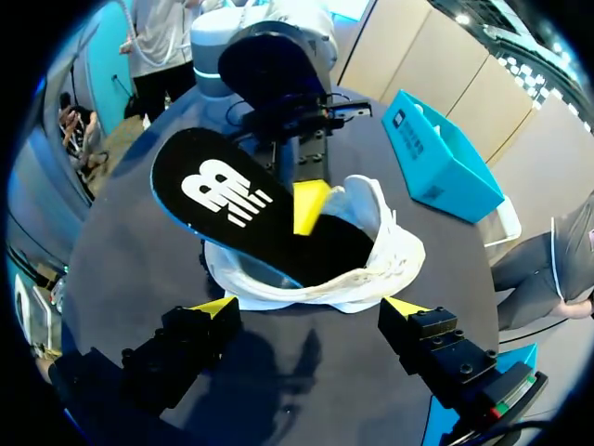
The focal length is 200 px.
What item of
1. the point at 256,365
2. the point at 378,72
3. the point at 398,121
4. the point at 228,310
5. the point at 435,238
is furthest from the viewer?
the point at 378,72

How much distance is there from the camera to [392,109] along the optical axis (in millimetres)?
504

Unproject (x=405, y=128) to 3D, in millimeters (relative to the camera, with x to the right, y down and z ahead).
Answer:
(257, -271, 435)

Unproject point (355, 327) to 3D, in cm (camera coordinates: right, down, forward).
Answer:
(6.0, 13.0, 23.0)

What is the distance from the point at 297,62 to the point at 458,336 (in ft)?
0.592

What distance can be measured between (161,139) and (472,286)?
0.770 meters

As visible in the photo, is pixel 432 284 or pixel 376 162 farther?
pixel 376 162

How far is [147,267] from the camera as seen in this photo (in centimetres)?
18.8

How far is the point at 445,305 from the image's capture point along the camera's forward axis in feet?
0.934

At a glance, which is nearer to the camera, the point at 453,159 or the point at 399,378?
the point at 399,378

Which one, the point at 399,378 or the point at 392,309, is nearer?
the point at 392,309

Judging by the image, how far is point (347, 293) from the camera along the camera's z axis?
0.628ft

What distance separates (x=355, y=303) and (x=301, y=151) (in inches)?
7.23

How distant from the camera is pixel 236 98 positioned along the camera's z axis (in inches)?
16.69

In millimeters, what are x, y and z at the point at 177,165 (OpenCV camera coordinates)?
(-62, -29, 73)

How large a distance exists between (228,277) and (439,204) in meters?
0.463

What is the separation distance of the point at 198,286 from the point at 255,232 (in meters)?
0.154

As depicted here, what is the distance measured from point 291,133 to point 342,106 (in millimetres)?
48

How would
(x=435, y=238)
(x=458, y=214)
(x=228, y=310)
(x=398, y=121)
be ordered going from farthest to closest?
(x=398, y=121), (x=458, y=214), (x=435, y=238), (x=228, y=310)

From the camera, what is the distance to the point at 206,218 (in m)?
0.085

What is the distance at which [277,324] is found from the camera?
0.686 feet

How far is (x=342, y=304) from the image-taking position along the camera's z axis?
0.747 ft

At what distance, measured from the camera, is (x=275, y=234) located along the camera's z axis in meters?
0.126
